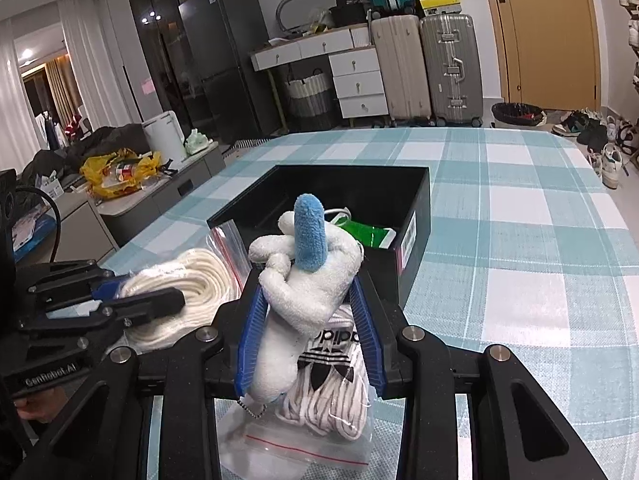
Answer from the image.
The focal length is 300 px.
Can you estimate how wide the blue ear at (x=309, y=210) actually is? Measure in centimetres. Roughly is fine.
approx. 1cm
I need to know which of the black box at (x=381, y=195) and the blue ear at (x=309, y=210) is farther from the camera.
the black box
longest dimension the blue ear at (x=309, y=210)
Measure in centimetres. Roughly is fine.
approx. 3cm
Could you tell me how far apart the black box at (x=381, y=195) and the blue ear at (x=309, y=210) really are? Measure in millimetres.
approx. 196mm
